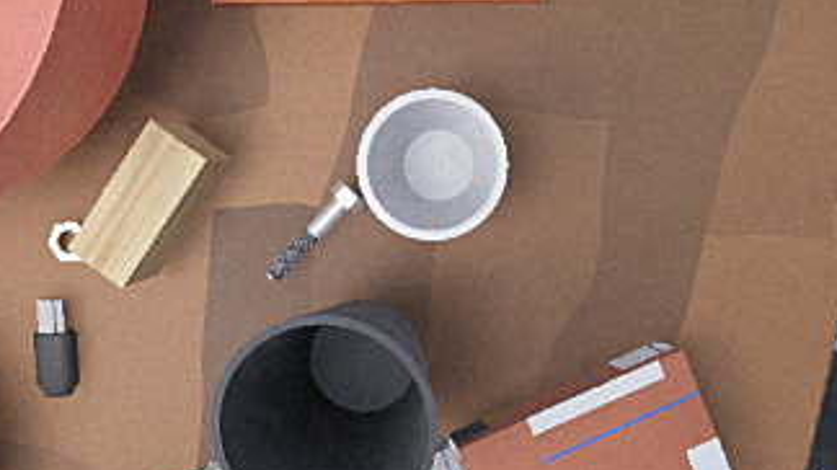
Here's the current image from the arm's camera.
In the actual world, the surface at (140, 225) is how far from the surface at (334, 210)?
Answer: 8.0 cm
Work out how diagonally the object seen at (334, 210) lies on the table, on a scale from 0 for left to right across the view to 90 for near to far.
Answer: 46 degrees
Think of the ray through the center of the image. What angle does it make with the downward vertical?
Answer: 6 degrees
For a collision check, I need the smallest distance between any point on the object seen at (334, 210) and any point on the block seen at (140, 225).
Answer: 3.9 cm
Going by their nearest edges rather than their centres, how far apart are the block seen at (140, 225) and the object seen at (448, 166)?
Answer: 6.3 cm
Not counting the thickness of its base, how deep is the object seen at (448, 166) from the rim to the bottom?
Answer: 6.1 cm
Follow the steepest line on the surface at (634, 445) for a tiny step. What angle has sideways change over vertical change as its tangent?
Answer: 78 degrees
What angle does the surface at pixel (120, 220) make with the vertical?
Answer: 90 degrees
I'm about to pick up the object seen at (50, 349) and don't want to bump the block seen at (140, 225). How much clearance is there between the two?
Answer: 3.2 cm
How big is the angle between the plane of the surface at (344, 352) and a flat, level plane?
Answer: 0 degrees
